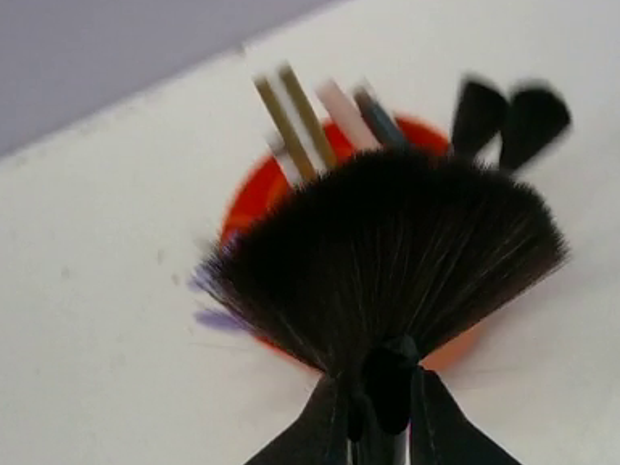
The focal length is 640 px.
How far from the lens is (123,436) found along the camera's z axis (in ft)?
1.445

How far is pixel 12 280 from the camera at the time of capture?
55.7cm

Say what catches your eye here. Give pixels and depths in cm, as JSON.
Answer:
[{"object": "fan brush", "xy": [385, 261], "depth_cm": 12.3}]

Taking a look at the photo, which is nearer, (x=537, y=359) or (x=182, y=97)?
(x=537, y=359)

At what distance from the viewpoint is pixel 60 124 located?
62.4cm

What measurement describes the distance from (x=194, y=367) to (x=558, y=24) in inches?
14.20

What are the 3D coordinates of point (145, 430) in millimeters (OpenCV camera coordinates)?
(-111, 135, 436)

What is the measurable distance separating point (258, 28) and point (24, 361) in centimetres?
33.5

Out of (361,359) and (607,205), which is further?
(607,205)

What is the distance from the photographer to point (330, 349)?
0.128m

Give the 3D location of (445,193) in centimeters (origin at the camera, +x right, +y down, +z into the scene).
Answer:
(2.6, -0.7, 11.9)

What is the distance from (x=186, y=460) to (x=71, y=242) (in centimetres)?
22.8

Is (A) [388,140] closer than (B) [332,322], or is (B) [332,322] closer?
(B) [332,322]

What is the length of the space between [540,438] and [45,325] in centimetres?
38.4

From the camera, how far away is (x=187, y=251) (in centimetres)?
49.6

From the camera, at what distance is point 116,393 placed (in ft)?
1.509

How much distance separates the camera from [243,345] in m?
0.437

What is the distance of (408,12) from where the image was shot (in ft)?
1.725
